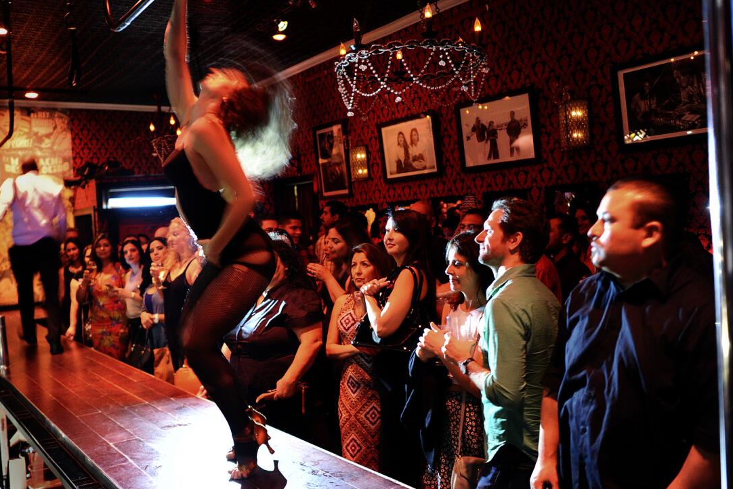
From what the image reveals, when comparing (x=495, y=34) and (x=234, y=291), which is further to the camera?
(x=495, y=34)

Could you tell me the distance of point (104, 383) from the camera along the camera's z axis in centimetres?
359

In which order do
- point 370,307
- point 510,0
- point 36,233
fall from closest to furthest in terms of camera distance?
point 370,307 → point 36,233 → point 510,0

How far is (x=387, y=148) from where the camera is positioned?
7.64m

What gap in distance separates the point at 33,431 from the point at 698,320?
2665 mm

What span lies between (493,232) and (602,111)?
383 cm

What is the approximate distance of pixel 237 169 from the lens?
70.5 inches

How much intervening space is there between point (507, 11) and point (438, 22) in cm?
80

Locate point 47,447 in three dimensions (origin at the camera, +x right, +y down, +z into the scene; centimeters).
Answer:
(-125, 80, 261)

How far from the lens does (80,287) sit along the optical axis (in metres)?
5.13

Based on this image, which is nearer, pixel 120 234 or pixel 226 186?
pixel 226 186

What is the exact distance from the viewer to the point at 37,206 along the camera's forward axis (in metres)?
5.28

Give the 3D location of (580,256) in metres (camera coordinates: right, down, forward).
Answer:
(1.53, 0.08, 4.82)

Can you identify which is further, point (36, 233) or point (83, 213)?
point (83, 213)

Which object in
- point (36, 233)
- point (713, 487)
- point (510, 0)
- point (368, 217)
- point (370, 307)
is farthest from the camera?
point (368, 217)

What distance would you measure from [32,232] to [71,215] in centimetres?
561

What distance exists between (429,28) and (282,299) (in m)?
1.86

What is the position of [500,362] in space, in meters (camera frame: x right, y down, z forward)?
(0.38, 0.33, 1.88)

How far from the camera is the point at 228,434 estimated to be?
2482 millimetres

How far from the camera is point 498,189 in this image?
6366mm

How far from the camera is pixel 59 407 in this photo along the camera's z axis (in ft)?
10.2

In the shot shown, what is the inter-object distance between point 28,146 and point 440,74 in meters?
7.83

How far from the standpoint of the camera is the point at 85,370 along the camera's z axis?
4000 mm
